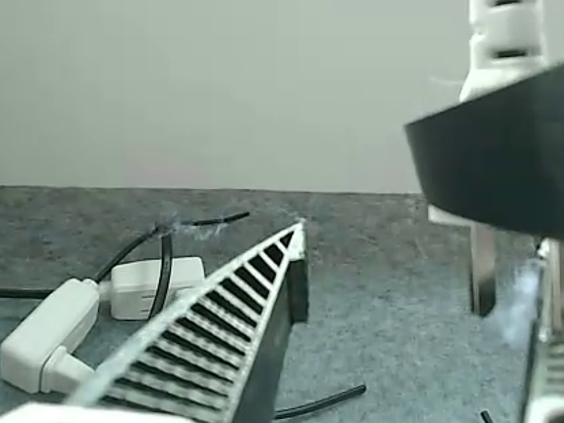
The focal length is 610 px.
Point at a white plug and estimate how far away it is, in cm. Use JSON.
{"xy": [36, 361], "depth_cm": 28.9}
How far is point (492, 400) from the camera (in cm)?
36.7
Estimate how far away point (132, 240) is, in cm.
41.1
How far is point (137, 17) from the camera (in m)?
0.384
